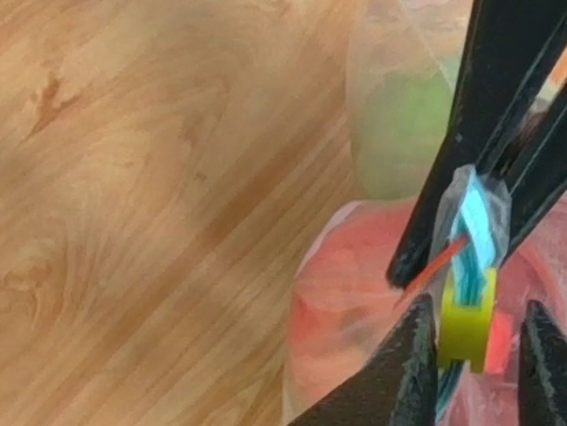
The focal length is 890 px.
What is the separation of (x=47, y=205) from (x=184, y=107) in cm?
6.7

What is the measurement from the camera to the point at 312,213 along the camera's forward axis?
0.395m

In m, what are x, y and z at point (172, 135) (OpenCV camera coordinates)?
(-0.042, -0.031, 0.374)

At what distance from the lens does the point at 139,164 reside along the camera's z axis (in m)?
0.366

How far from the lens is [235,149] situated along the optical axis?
1.262 ft

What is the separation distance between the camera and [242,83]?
0.391 m

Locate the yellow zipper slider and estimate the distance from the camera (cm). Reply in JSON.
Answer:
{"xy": [471, 316], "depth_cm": 13.5}

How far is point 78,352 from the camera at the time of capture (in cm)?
34.4

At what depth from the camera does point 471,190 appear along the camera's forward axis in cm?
14.2

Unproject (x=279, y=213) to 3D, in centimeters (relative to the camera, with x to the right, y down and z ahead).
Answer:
(0.0, 0.0, 38.9)

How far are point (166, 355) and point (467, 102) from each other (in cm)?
24.0

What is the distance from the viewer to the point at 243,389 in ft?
1.209

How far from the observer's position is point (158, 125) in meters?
0.372

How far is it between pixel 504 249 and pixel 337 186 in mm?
262

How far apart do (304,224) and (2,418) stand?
0.137m
